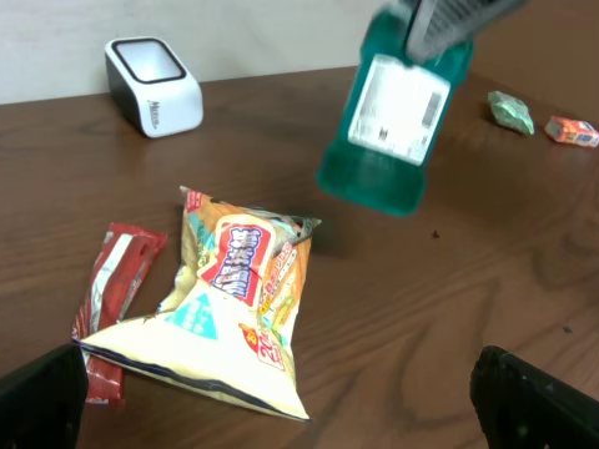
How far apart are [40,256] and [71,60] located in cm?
33.5

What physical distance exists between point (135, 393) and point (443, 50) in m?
0.297

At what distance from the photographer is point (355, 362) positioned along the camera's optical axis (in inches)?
12.21

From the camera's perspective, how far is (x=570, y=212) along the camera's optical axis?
55.0 centimetres

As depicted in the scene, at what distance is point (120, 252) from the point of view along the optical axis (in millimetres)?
330

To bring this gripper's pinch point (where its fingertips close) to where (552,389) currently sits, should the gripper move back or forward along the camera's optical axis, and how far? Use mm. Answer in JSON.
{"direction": "back", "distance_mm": 22}

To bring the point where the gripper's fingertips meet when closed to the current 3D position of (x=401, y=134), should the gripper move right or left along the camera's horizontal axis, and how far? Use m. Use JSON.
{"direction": "right", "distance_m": 0.074}

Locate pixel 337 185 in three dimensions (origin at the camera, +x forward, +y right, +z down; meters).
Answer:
(0.281, 0.026, -0.027)

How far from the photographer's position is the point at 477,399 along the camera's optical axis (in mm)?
96

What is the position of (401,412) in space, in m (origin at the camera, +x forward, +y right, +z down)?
(0.286, 0.071, 0.131)

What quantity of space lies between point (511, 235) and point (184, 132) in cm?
42.4

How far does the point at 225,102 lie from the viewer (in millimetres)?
623

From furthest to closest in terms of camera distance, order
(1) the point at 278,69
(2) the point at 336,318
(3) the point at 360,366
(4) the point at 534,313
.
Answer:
(1) the point at 278,69
(4) the point at 534,313
(2) the point at 336,318
(3) the point at 360,366

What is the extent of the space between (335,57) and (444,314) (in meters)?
0.612

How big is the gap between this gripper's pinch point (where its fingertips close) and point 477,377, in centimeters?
4.8

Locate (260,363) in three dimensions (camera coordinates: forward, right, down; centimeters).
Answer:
(23.4, -2.3, 8.1)

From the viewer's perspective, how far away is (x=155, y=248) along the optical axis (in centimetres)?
35.3

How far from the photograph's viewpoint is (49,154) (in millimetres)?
441

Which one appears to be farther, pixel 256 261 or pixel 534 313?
pixel 534 313

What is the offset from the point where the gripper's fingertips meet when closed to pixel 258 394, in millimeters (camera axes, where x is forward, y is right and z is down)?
(130, -16, 62)

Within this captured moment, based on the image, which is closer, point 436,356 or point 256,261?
point 256,261

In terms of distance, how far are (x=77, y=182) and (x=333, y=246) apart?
0.275 metres

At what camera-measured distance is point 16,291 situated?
11.75 inches

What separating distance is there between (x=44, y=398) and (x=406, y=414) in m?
0.260

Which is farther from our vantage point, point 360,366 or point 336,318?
point 336,318

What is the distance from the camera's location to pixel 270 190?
1.527ft

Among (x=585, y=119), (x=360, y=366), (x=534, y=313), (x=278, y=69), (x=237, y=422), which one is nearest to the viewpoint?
(x=237, y=422)
